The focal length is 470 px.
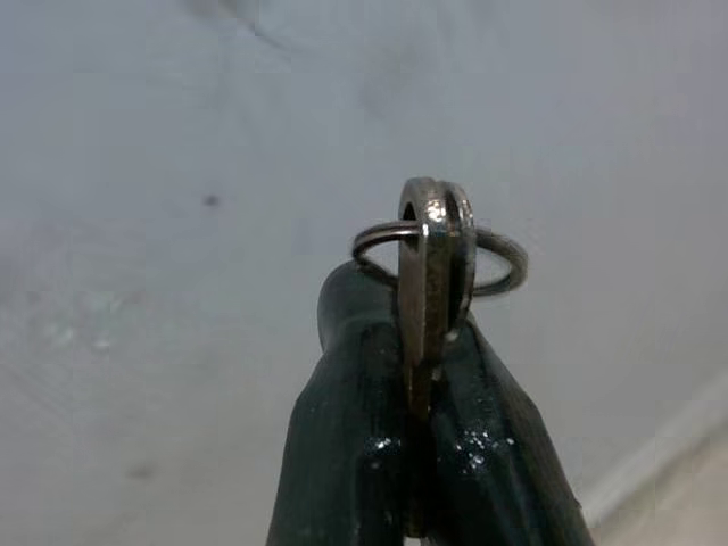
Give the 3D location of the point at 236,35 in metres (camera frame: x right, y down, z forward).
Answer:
(-0.084, -0.158, 0.300)

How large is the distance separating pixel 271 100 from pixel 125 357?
21.4 cm

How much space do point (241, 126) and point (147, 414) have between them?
230 mm

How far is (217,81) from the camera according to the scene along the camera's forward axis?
304 mm

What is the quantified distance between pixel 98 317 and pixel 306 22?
0.823 feet

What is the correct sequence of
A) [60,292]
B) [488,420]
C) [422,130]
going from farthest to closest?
[422,130] → [60,292] → [488,420]

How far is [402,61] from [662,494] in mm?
915

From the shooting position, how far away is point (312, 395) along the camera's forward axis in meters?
0.065

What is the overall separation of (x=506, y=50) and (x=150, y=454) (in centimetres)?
44.1

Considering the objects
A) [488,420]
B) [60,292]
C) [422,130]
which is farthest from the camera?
[422,130]

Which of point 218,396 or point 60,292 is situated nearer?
point 60,292

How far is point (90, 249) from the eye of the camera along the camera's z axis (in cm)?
30.5

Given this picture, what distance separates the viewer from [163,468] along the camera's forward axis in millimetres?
377

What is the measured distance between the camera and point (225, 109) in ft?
1.022

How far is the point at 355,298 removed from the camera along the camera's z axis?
0.085 metres

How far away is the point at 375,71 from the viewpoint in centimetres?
34.3

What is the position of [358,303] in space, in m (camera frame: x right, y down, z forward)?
(-0.001, 0.005, 0.084)

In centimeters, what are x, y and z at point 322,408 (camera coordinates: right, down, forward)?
(-0.6, 1.8, 6.2)

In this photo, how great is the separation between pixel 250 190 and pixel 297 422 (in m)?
0.293

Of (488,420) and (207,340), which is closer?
(488,420)

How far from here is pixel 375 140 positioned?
14.14 inches

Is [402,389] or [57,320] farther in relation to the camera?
[57,320]

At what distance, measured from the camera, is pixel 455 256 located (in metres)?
0.064
